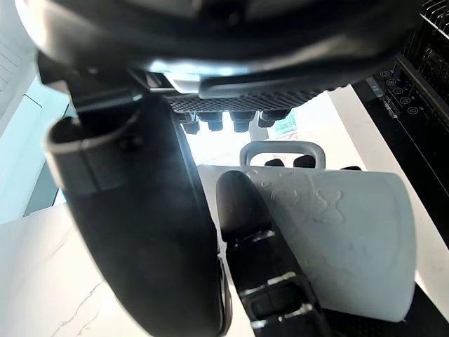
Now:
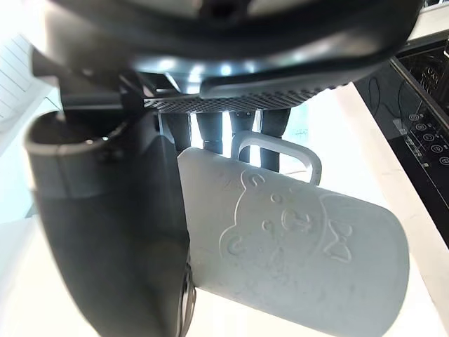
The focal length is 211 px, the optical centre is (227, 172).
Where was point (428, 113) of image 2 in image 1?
[398, 69]
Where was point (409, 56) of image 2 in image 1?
hidden
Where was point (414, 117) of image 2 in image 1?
[385, 73]
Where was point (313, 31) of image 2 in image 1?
on the gripper
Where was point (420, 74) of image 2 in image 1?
hidden
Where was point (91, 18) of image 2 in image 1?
on the gripper
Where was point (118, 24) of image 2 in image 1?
on the gripper
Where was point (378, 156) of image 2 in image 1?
[351, 112]
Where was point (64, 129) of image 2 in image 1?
on the gripper
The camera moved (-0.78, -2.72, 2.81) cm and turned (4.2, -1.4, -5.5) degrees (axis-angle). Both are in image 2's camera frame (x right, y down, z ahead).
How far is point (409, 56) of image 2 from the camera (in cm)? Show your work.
Match in image 1: hidden, so can't triangulate
Estimated depth: about 44.8 cm
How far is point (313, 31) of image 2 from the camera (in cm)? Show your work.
Match in image 1: it moves with the camera, so can't triangulate
Estimated depth: about 4.1 cm
